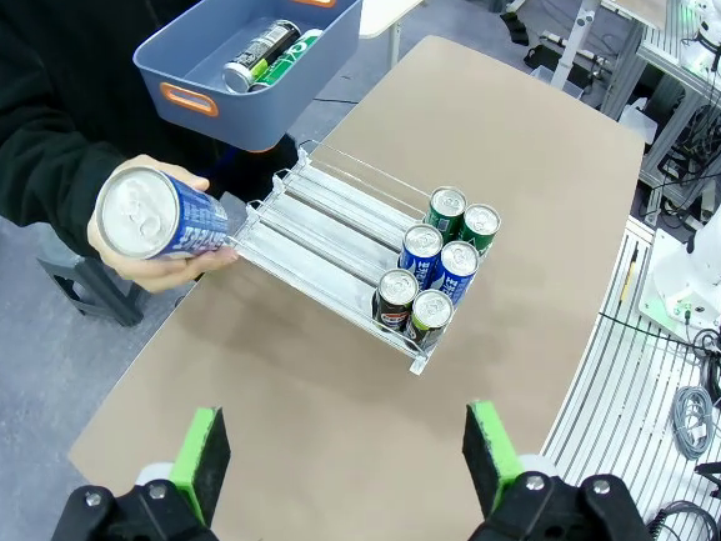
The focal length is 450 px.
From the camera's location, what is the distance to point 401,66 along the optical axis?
94.8 centimetres

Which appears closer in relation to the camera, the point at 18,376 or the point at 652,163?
the point at 18,376

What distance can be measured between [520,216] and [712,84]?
1.284 metres

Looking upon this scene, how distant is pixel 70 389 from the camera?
4.751 ft

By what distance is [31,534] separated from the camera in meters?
1.158

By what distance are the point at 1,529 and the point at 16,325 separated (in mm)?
891

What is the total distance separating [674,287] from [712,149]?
143.9 centimetres

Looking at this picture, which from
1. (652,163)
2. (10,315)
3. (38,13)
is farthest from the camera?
(652,163)

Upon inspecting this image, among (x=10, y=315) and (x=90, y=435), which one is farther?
(x=10, y=315)

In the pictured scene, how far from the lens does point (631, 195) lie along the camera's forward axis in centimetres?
81.3

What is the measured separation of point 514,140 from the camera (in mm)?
856

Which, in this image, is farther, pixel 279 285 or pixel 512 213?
pixel 512 213

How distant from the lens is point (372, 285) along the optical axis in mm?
704

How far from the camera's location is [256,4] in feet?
1.845

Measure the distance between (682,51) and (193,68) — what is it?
1793mm

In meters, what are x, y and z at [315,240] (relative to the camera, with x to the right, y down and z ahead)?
(-0.074, -0.050, 0.736)

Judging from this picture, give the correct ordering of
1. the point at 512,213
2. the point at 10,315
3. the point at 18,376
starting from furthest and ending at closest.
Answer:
the point at 10,315
the point at 18,376
the point at 512,213

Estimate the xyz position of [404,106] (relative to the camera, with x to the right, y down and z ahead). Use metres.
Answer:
(0.092, -0.339, 0.887)

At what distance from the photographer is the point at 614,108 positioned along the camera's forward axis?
1657 mm

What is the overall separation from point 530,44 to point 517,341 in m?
2.506

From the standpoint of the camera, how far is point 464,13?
2599 mm

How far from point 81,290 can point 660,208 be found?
266.8 centimetres

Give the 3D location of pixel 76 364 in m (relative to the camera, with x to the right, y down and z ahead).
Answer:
(-1.114, 0.370, 1.498)
